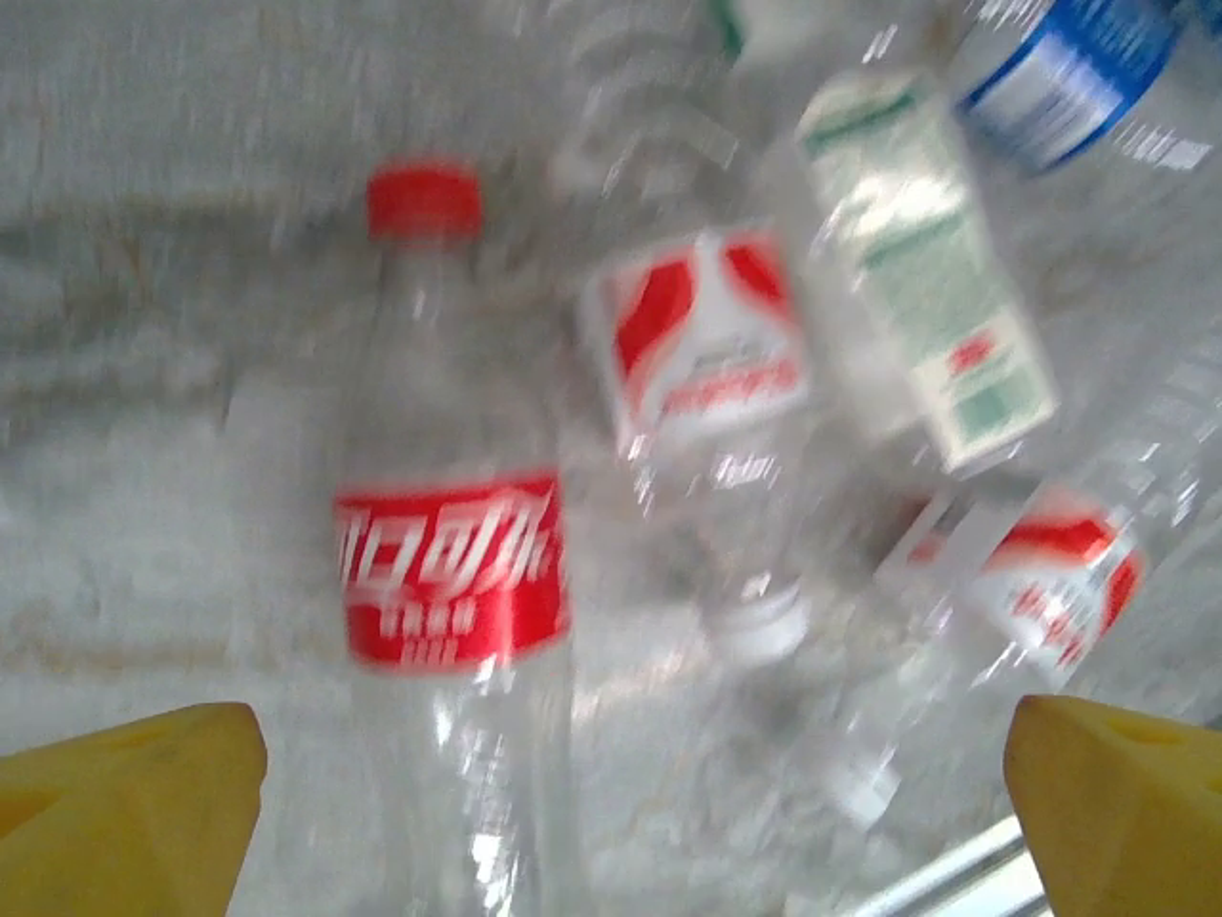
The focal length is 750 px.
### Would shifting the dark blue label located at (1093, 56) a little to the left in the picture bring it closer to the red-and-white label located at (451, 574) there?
yes

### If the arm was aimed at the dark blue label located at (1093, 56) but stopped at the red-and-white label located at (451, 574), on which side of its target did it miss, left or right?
left

